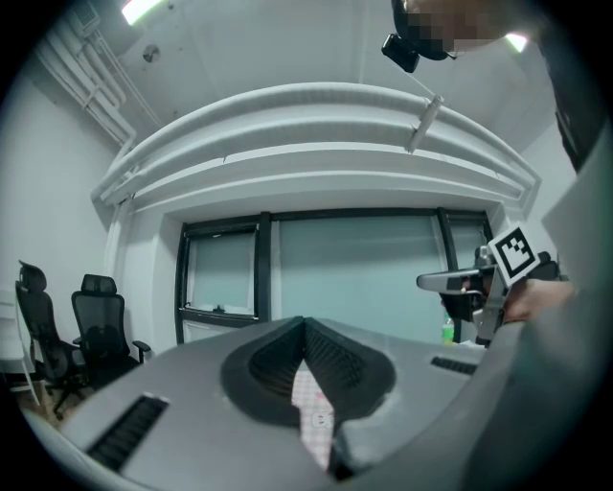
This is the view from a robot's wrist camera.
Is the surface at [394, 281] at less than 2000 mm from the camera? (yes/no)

Yes.

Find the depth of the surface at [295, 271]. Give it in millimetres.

Approximately 1153 mm.

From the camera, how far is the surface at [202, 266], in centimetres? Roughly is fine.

Somewhere near 120 cm.

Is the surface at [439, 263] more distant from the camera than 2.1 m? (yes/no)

No.

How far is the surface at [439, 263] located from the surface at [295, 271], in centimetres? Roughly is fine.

Looks like 136 cm.

